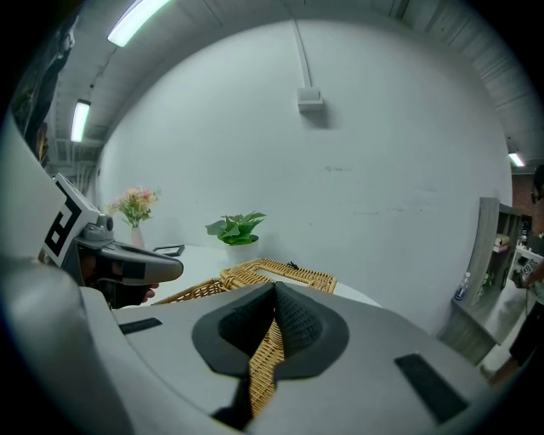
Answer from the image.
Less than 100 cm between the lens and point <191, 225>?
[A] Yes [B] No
A
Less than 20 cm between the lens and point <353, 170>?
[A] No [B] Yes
A
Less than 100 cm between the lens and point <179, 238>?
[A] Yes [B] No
A
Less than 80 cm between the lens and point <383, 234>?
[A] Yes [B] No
A
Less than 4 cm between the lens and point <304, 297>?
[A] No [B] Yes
A
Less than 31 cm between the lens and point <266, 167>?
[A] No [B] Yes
A
